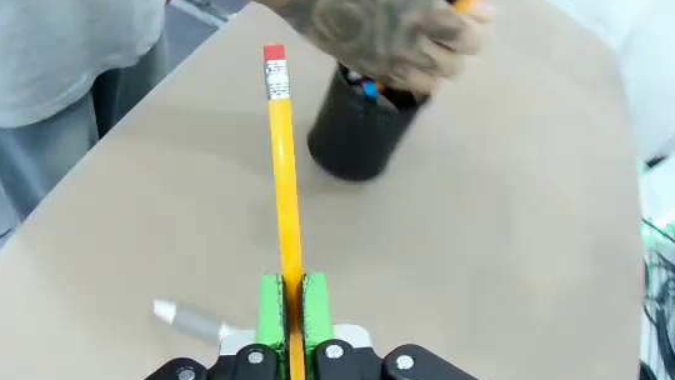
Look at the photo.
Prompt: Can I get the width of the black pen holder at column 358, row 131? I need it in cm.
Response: 7.2cm

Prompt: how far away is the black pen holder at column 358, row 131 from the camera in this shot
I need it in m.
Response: 0.350m

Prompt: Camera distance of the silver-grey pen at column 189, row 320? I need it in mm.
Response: 299mm

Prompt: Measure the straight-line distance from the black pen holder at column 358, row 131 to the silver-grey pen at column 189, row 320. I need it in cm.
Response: 19.1cm

